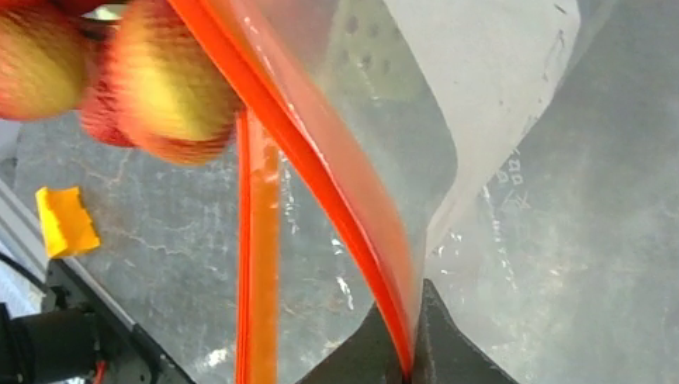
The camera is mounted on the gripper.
I'd like the distance from the camera to the surface at [599, 55]. Report lengths in millimeters. No need to be exact. 264
how far is it the surface at [643, 28] to the surface at [9, 328]
Report lengths in millimeters. No need to be exact. 513
In three-dimensional space, how far apart are the surface at [622, 221] and the surface at [592, 87] (millimeters)? No need to be exact. 62
What's the camera's distance to the surface at [589, 69] (millimeters)? No need to be exact. 268
dist the surface at [589, 69] to the surface at [2, 370] (millimeters)? No need to be exact. 473
